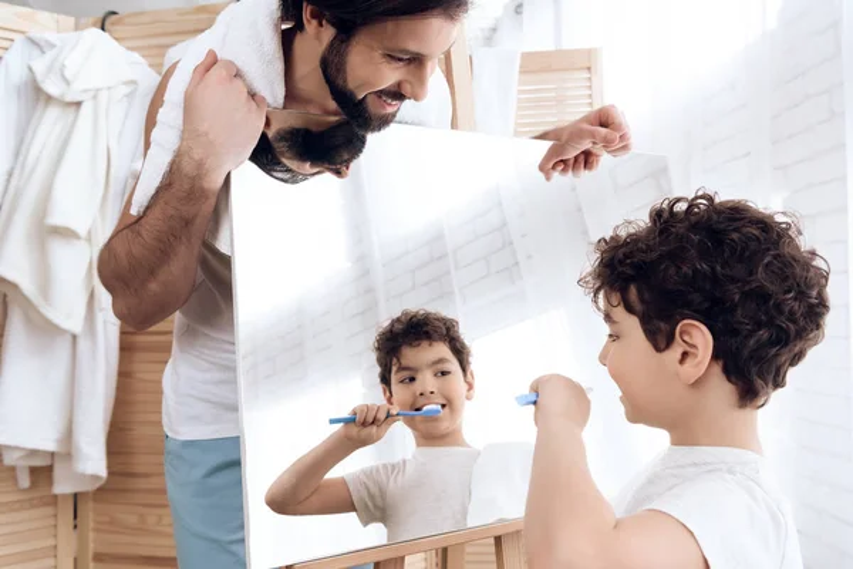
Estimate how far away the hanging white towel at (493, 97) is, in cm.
190.5
